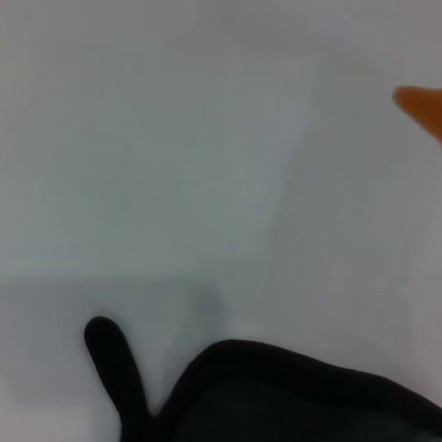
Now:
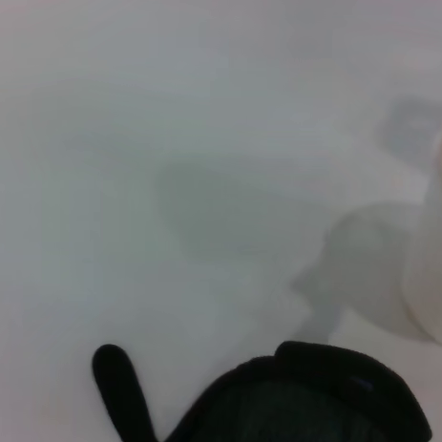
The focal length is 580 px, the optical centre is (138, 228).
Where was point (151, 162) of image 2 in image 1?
out of view
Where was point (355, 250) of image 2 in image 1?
out of view
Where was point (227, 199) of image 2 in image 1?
out of view
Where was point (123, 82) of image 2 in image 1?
out of view
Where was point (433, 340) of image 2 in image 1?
out of view
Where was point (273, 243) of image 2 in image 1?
out of view
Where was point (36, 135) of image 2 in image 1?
out of view
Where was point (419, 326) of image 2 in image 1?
out of view
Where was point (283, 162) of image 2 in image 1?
out of view
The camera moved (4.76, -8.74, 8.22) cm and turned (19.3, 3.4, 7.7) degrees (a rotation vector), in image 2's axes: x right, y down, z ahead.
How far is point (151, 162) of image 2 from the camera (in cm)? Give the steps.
In image 1: out of view, so can't triangulate
Depth: about 31.3 cm
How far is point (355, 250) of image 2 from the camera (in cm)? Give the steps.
In image 1: out of view, so can't triangulate
Depth: about 27.1 cm
